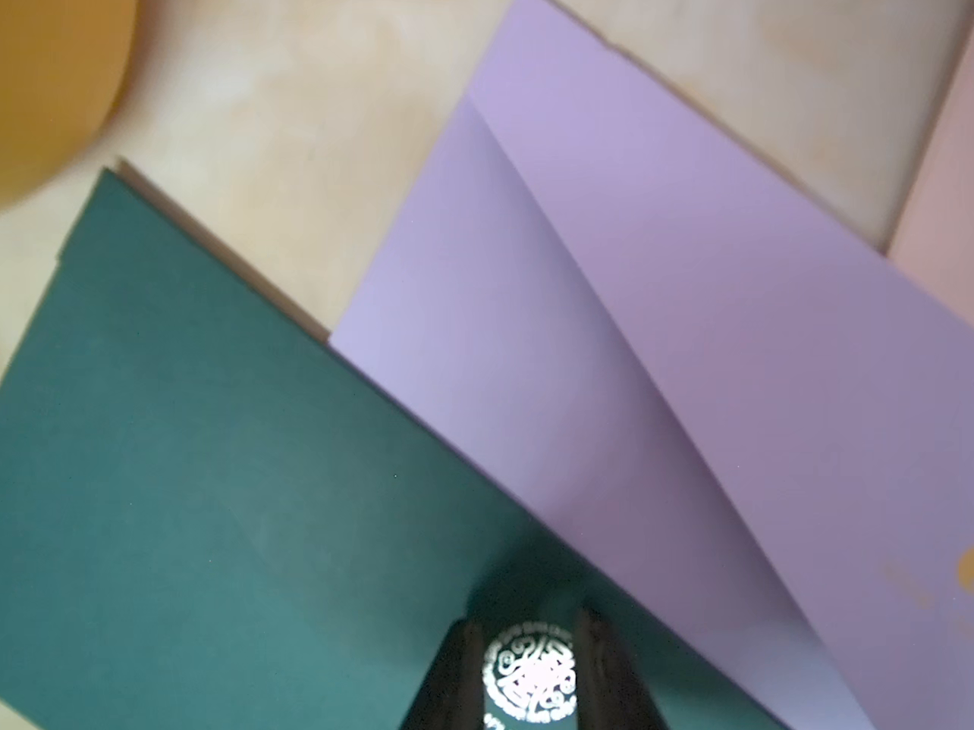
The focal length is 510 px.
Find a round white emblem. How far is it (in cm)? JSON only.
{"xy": [528, 671], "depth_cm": 8.8}
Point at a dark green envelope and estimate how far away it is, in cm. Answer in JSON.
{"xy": [209, 551], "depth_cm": 10.0}
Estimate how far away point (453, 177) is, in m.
0.08
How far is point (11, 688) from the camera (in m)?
0.11
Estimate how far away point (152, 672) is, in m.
0.10
